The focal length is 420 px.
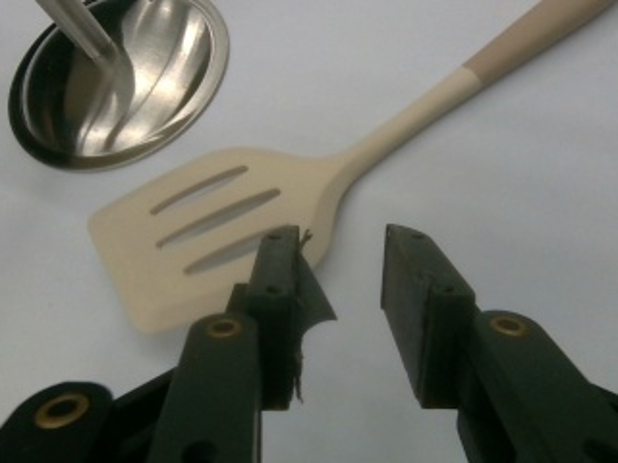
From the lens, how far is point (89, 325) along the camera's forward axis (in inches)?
8.17

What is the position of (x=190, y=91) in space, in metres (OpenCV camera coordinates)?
(-0.070, -0.082, 0.244)

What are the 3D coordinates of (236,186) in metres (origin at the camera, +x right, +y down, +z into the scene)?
(-0.033, -0.021, 0.193)

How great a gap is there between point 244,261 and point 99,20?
8.26 inches

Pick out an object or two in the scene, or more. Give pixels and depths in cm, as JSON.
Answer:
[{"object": "turner", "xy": [224, 226], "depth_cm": 18.3}]

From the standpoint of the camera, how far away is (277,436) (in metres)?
0.177

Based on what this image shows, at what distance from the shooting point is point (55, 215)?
0.766 ft

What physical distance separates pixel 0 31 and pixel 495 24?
0.330 meters

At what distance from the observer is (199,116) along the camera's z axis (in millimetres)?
241

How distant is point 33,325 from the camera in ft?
0.696

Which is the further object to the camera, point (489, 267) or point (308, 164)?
point (308, 164)

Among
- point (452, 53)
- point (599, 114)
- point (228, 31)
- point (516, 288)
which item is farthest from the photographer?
point (228, 31)

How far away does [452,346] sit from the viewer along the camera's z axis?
72mm

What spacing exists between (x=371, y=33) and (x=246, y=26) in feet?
0.259

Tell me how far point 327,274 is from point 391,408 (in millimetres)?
63

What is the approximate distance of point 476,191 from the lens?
201 mm

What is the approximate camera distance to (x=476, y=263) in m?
0.190

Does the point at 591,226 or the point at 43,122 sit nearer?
the point at 591,226
